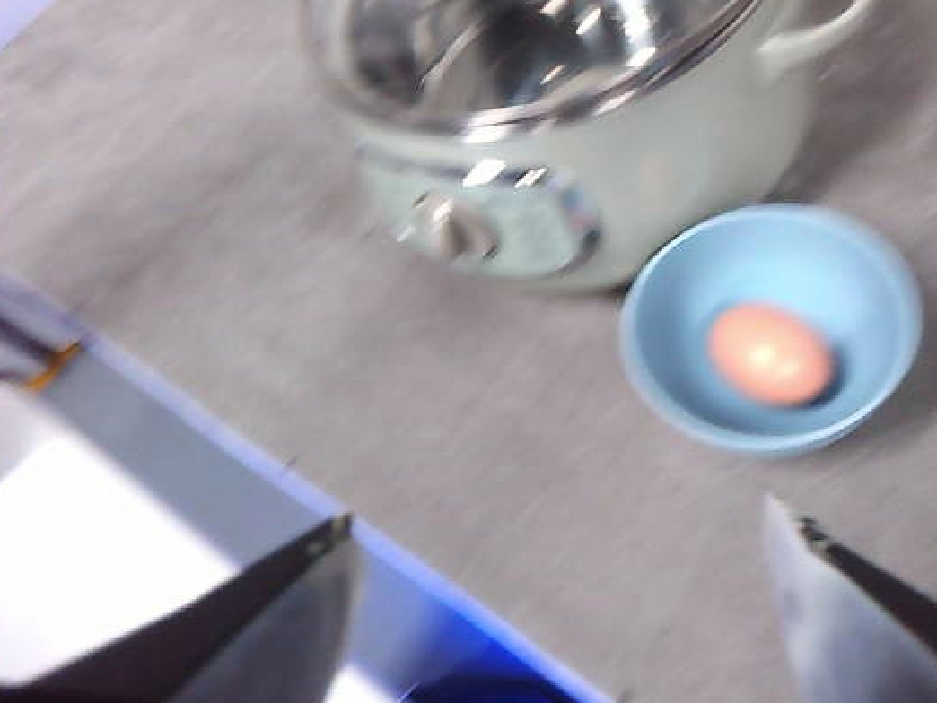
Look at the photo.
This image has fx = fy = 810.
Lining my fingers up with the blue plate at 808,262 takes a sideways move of 11.2cm right.
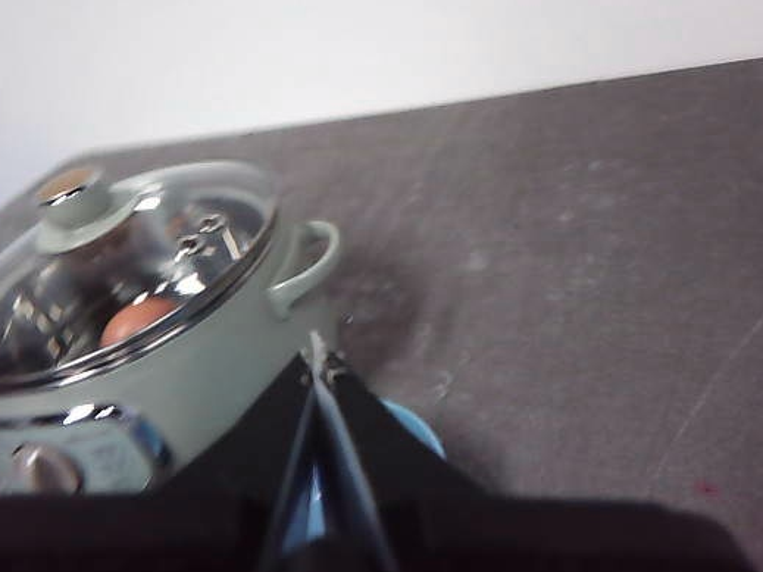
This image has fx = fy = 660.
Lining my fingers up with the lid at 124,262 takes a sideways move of 15.2cm left.
